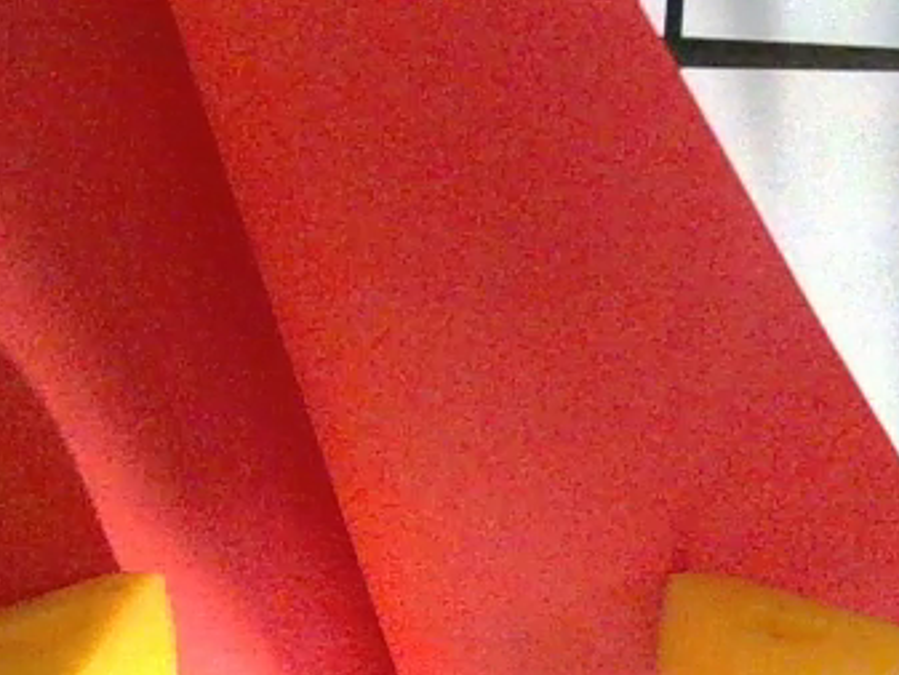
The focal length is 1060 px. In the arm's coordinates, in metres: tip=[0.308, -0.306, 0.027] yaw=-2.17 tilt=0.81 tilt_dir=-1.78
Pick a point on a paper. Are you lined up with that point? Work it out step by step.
Paper: pixel (12, 297)
Spot straight below the gripper: (406, 619)
Error right in the picture ≈ -0.026 m
Error up in the picture ≈ 0.032 m
Picture right, in the arm's axes = (cos(yaw), sin(yaw)) = (cos(-2.17), sin(-2.17)) = (-0.564, -0.826)
Picture up, in the arm's axes = (-sin(yaw), cos(yaw)) = (0.826, -0.564)
Move = error right * picture right + error up * picture up = -0.026 * (-0.564, -0.826) + 0.032 * (0.826, -0.564) = (0.041, 0.003) m
New position = tip + move = (0.308, -0.306) + (0.041, 0.003) = (0.349, -0.303) m
Length of the move = sqrt(0.041^2 + 0.003^2) = 0.041 m
Lined up (within 0.02 m)? 0.041 >= 0.02, so no
